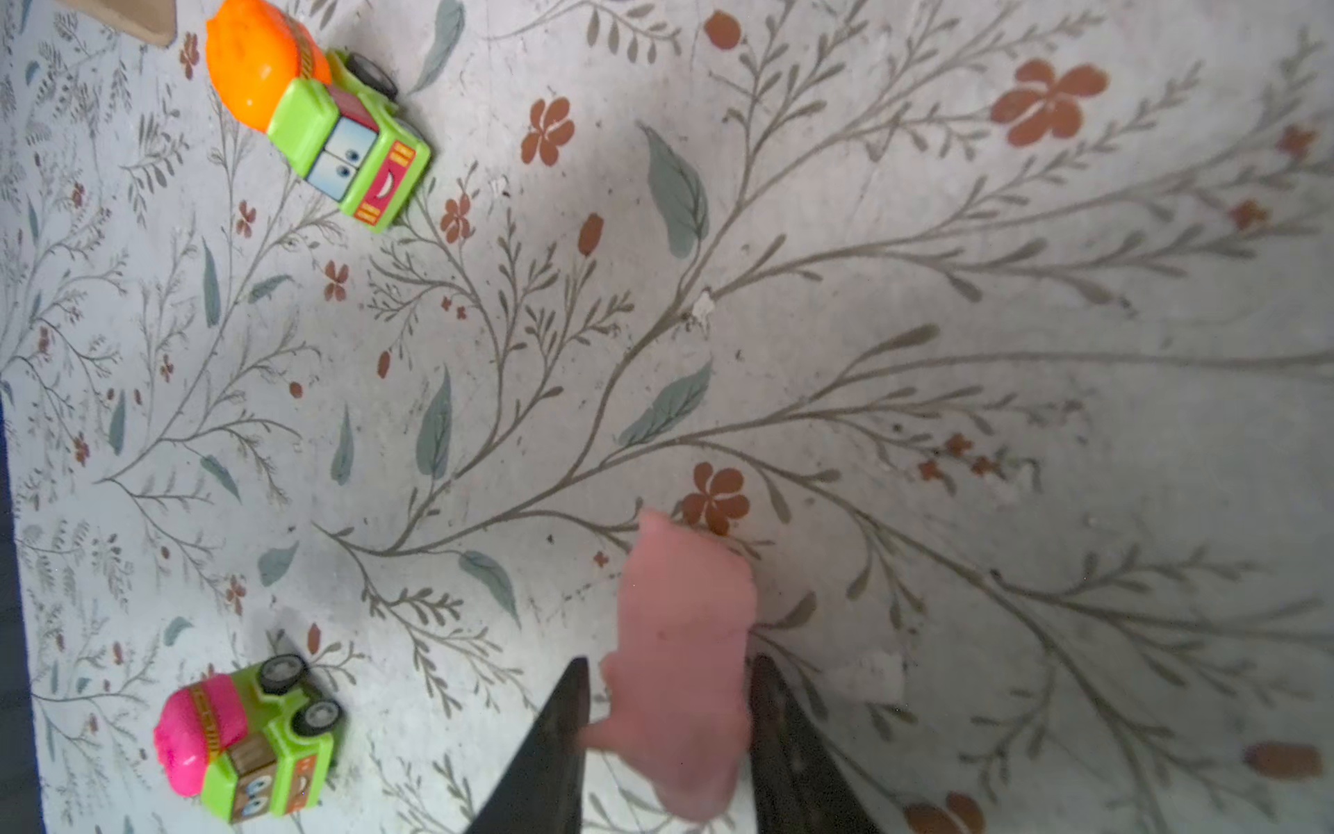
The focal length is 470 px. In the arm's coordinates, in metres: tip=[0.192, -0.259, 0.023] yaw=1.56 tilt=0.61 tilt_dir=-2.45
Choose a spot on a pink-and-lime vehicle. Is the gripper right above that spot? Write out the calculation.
Pink-and-lime vehicle: at (247, 728)
Going straight down, the gripper lands at: (663, 688)
Gap right in the image ≈ -0.145 m
Gap up in the image ≈ -0.042 m
Image right, in the arm's axes = (cos(yaw), sin(yaw)) = (cos(1.56), sin(1.56)) = (0.011, 1.000)
Image up, in the arm's axes = (-sin(yaw), cos(yaw)) = (-1.000, 0.011)
Move = gap right * image right + gap up * image up = -0.145 * (0.011, 1.000) + (-0.042) * (-1.000, 0.011) = (0.040, -0.145) m
Target = tip + move = (0.192, -0.259) + (0.040, -0.145) = (0.232, -0.404) m
Length of the move = sqrt(0.040^2 + (-0.145)^2) = 0.150 m
Lined up (within 0.02 m)? 0.150 >= 0.02, so no
